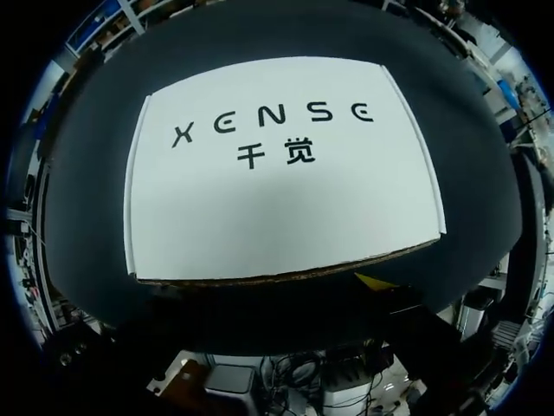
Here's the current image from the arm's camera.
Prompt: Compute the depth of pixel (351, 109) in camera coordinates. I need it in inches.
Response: 3.5 in

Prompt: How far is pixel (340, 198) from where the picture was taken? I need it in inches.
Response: 3.3 in

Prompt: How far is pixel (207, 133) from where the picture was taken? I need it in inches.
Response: 3.4 in

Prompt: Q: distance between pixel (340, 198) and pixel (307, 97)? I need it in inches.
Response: 2.4 in

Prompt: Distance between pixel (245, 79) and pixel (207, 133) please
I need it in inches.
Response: 1.8 in

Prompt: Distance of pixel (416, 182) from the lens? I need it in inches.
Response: 3.4 in

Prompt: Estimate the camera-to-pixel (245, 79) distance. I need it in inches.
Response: 3.6 in

